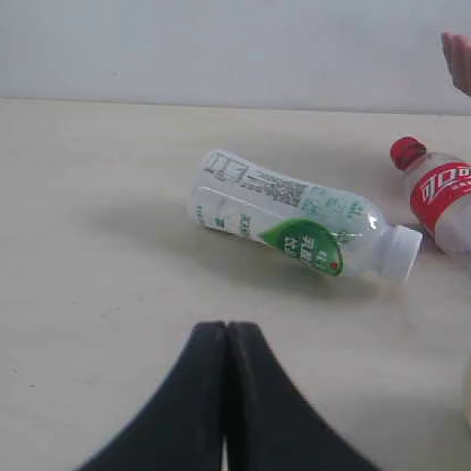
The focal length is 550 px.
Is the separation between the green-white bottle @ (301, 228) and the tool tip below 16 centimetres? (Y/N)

N

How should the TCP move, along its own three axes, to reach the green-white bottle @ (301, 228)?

5.3 centimetres right; 7.7 centimetres down; 27.1 centimetres forward

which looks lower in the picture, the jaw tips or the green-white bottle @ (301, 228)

the jaw tips

